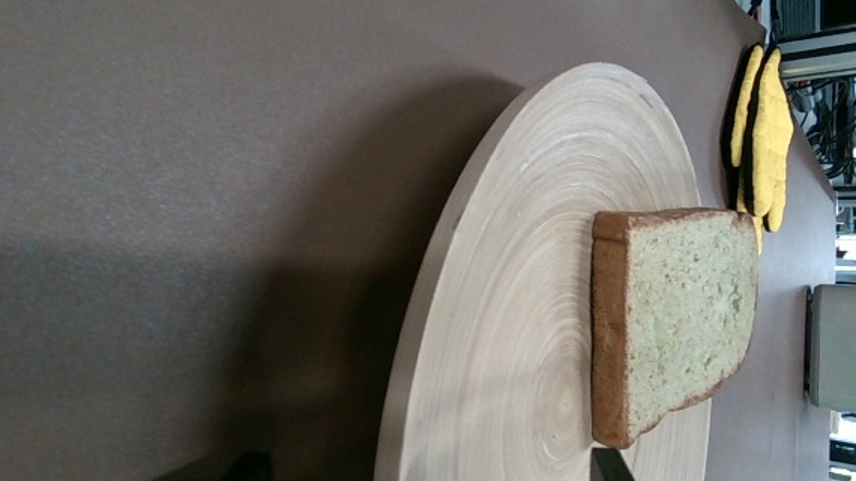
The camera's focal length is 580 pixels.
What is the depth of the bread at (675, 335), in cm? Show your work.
Physical size ≈ 10.7 cm
Edge pixels: (675, 211), (675, 409)
Size in the image = 409 - 211 = 198 px
Distance from the camera = focal length · physical size / size in the image = 580 · 10.7 / 198 = 31.3 cm
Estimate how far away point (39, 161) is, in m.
0.112
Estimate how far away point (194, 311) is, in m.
0.137
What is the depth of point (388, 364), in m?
0.192
